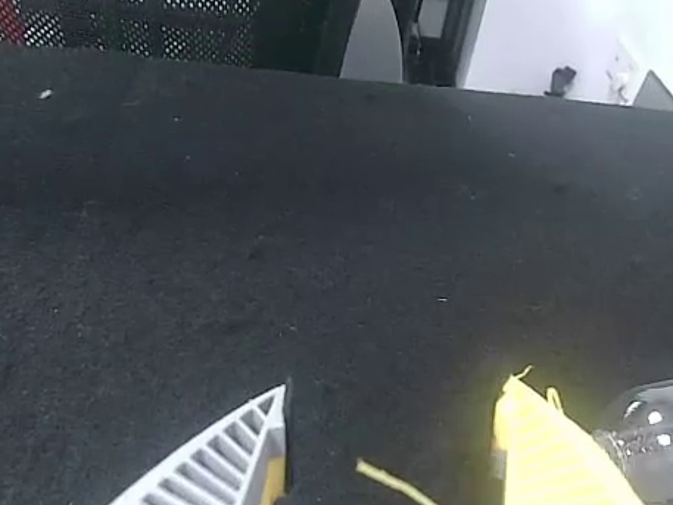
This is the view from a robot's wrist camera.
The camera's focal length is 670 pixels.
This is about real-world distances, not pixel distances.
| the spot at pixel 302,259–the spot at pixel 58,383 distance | 0.115 meters. |
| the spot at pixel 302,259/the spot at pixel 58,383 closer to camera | The spot at pixel 58,383. |
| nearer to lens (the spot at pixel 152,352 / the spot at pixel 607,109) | The spot at pixel 152,352. |
